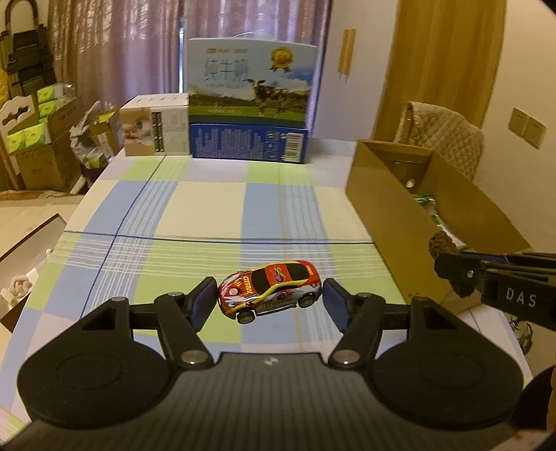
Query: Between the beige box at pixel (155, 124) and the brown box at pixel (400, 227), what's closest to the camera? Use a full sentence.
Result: In this photo, of the beige box at pixel (155, 124) and the brown box at pixel (400, 227), the one closer to the camera is the brown box.
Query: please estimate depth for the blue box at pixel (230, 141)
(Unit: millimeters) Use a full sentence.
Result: The distance between the lens and the blue box at pixel (230, 141) is 584 mm.
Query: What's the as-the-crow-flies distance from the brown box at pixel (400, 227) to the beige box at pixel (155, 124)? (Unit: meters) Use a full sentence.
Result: The straight-line distance between the brown box at pixel (400, 227) and the beige box at pixel (155, 124) is 0.560 m.
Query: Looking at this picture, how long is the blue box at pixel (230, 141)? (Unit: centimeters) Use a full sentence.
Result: Based on the photo, the length of the blue box at pixel (230, 141) is estimated at 27.9 cm.
